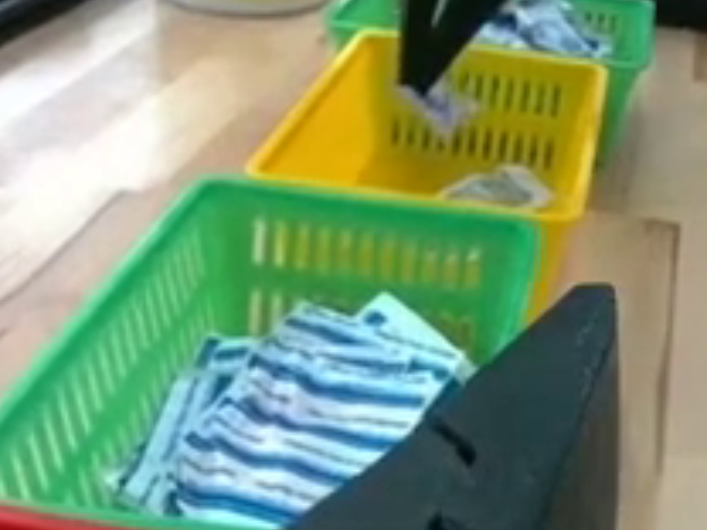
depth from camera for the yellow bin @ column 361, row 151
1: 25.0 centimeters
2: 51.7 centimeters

2

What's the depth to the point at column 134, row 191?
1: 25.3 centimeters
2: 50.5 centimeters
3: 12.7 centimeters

2

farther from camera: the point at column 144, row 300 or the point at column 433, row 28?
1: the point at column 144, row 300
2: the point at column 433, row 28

2

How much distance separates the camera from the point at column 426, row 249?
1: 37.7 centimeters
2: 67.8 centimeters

1

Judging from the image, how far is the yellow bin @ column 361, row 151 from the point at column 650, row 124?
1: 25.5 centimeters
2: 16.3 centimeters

2

